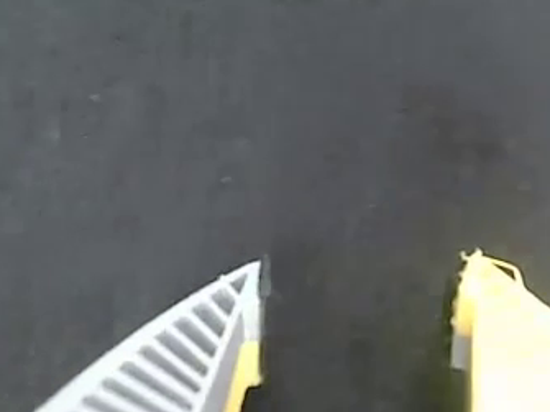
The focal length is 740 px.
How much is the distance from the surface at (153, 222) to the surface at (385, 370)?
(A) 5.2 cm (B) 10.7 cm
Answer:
A
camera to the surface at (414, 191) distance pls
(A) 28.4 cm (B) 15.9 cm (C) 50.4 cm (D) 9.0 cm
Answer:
B
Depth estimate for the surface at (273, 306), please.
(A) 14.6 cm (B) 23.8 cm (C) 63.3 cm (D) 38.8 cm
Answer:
A
